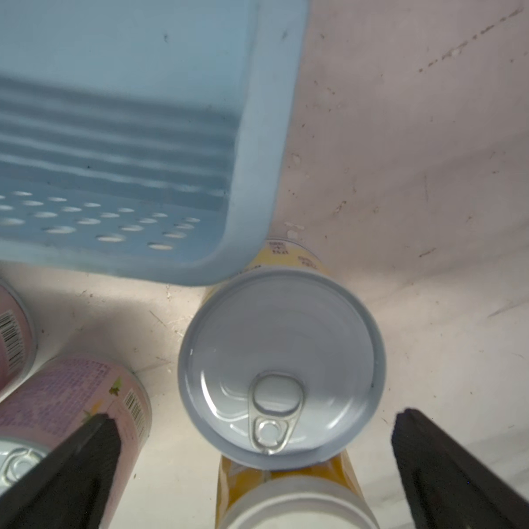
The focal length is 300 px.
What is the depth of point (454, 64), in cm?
14.6
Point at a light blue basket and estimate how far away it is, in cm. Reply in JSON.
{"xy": [54, 133], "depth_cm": 14.5}
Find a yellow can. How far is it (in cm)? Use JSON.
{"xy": [312, 497], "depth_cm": 11.1}
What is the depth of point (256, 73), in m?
0.068
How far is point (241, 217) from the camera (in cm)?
7.4
